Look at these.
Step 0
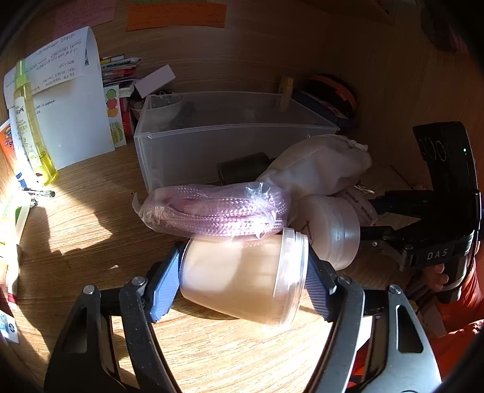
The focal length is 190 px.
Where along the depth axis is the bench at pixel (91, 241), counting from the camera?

141 mm.

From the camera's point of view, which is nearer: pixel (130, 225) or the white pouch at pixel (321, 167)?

The white pouch at pixel (321, 167).

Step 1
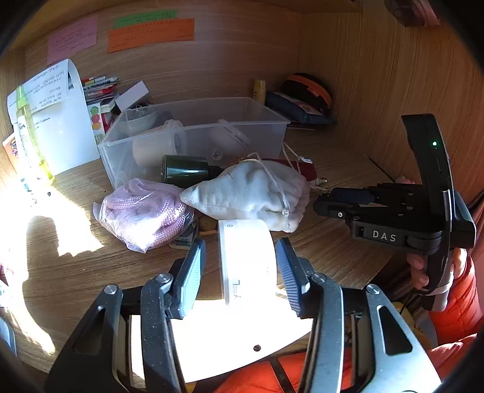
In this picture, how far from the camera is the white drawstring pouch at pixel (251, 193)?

155 mm.

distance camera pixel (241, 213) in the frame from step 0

109 mm.

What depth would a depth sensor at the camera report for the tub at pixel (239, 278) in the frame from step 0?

91 mm.

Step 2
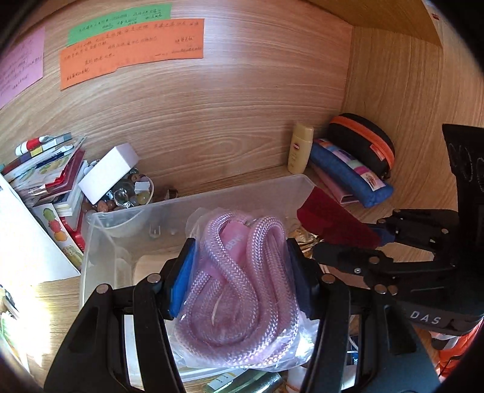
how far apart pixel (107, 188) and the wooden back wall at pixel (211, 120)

180 mm.

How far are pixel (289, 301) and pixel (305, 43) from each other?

374 mm.

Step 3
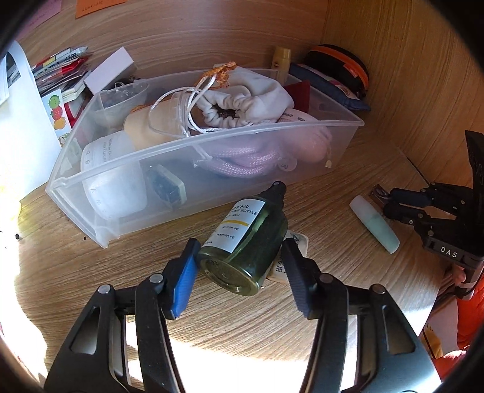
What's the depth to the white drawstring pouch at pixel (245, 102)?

139 mm.

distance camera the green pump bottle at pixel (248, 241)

96 mm.

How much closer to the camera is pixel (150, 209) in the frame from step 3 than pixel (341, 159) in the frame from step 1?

214 mm.

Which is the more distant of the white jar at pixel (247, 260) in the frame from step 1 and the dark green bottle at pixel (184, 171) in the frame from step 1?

The dark green bottle.

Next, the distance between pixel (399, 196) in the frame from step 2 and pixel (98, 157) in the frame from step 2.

546 mm.

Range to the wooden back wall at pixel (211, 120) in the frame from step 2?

270 mm.

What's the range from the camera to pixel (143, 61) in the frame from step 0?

270 mm.

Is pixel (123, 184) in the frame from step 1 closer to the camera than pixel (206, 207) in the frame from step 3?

No.

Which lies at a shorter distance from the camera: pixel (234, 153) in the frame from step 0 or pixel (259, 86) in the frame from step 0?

Pixel (234, 153) in the frame from step 0.

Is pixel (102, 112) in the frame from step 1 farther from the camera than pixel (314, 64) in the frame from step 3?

No.

